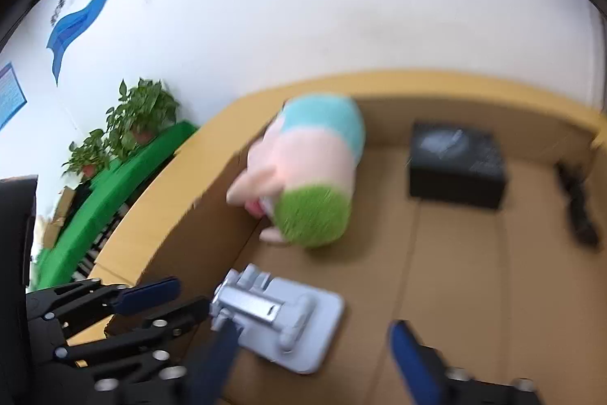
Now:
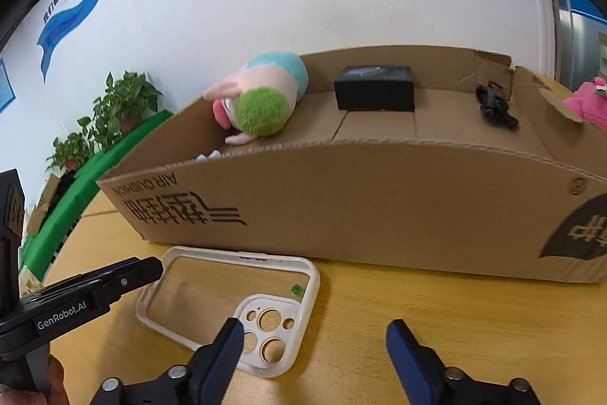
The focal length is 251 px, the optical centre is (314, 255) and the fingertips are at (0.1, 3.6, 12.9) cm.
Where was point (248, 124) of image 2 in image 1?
[296, 240]
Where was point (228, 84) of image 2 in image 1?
[263, 172]
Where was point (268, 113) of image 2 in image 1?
[326, 230]
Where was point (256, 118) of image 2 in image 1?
[308, 234]
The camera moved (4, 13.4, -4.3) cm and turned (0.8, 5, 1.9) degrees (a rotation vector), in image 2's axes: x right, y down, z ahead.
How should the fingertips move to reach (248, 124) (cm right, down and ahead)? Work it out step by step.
In image 1: (296, 240)
Lens distortion: too large to triangulate
Depth by eye ≈ 24.1 cm
Right of the camera ≈ -7.2 cm
Down from the camera ≈ -14.4 cm
From the fingertips = (right, down, depth) − fingertips = (-7.2, -14.4, 24.1) − (0.1, 3.6, 12.9) = (-7.3, -18.0, 11.2) cm
Between the fingers? no
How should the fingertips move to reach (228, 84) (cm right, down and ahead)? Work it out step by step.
In image 1: (263, 172)
Lens distortion: too large to triangulate
Depth by eye ≈ 22.2 cm
Right of the camera ≈ -9.7 cm
Down from the camera ≈ -19.3 cm
From the fingertips = (right, down, depth) − fingertips = (-9.7, -19.3, 22.2) − (0.1, 3.6, 12.9) = (-9.8, -22.9, 9.3) cm
Between the fingers? no
